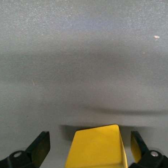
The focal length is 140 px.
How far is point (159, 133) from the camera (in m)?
0.155
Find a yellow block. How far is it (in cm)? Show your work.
Pixel: (97, 147)
Edge pixels: (70, 148), (124, 148)
Span in the image = 124 - 70 = 54 px
True span: about 5.1 cm
Distance = focal length * true span / span in the image = 140 * 5.1 / 54 = 13.2 cm
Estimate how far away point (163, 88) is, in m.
0.138
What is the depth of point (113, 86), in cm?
14.1
